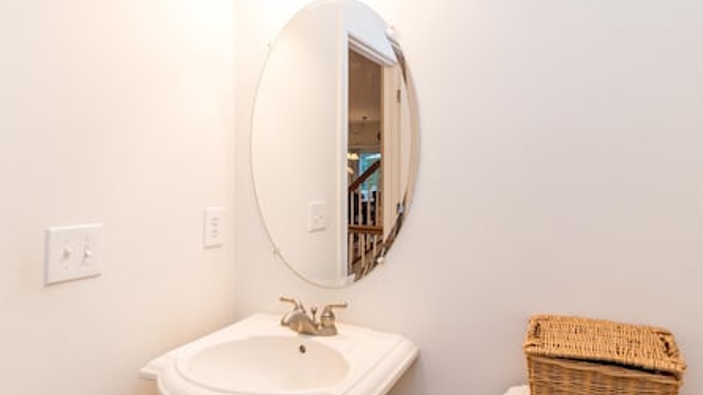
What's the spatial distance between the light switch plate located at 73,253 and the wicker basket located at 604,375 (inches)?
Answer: Roughly 38.7 in.
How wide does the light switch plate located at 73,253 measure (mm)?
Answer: Roughly 112 mm.
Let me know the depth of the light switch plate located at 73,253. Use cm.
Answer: Roughly 104.3 cm.
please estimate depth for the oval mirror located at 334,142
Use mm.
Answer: Roughly 1330 mm.
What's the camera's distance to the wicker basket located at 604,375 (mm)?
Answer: Roughly 927 mm.
